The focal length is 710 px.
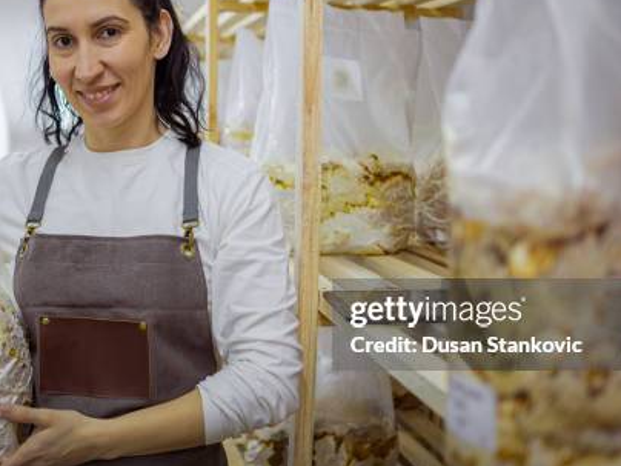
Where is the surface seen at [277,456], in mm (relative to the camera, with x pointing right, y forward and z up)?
(-77, 1633, -510)

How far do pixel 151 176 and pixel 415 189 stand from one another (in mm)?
680

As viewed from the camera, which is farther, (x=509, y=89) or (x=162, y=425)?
(x=162, y=425)

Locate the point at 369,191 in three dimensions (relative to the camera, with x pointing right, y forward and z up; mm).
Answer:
(118, 1450, 84)

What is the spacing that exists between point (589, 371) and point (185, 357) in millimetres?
702

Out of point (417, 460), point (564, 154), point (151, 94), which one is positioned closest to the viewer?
point (564, 154)

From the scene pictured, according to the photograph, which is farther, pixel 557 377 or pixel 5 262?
pixel 5 262

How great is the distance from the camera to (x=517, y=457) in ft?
1.33

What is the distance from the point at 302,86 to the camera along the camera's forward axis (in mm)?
1140

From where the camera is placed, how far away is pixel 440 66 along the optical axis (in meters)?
1.55

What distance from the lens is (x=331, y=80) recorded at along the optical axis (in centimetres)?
143

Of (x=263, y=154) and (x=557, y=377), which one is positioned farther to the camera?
(x=263, y=154)

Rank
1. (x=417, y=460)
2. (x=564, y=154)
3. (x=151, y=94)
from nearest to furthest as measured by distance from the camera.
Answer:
(x=564, y=154), (x=151, y=94), (x=417, y=460)

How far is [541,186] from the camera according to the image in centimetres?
37

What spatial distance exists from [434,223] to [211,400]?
0.78m

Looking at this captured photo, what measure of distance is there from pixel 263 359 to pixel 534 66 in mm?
639

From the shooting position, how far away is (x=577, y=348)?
395 millimetres

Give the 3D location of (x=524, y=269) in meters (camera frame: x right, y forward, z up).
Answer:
(0.11, 0.39, -0.02)

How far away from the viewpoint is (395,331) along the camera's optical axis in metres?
0.81

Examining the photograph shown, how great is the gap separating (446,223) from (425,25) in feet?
1.40

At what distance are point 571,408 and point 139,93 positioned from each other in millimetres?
785

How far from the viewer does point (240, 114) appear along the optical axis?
2060 millimetres

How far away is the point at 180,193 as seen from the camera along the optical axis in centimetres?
102
